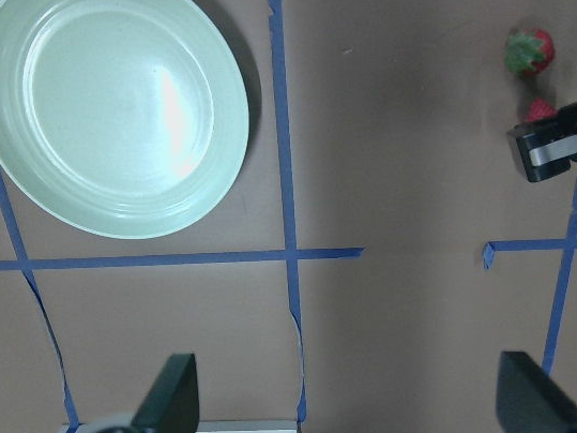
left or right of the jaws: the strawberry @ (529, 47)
Right.
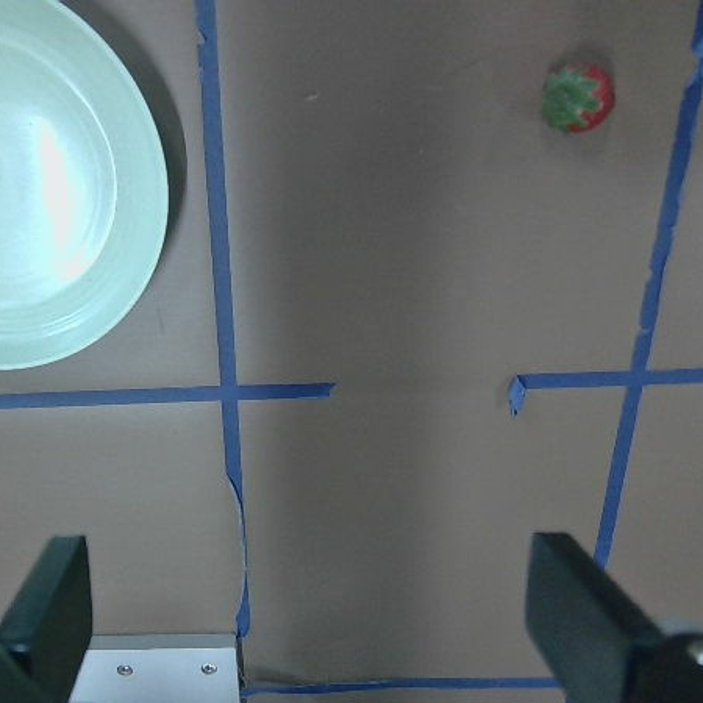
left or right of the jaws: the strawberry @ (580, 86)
Right.
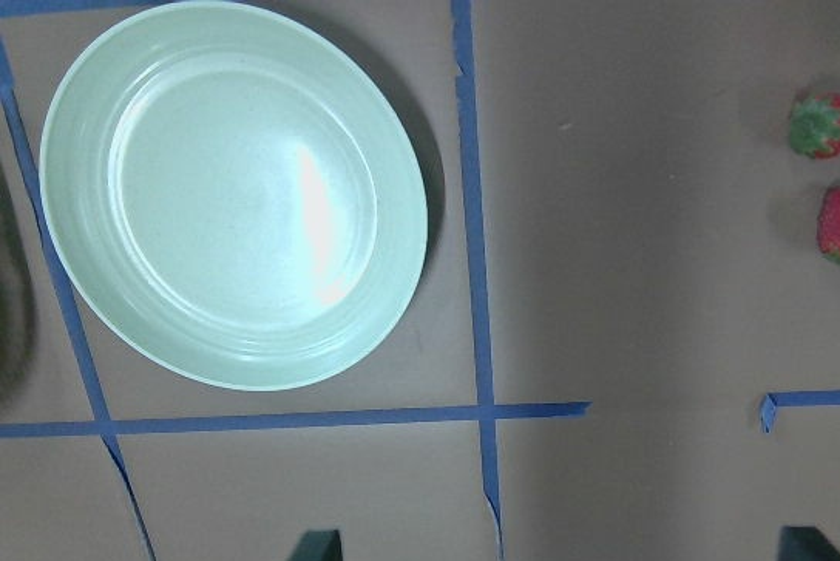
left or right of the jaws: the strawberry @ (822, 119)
Right.
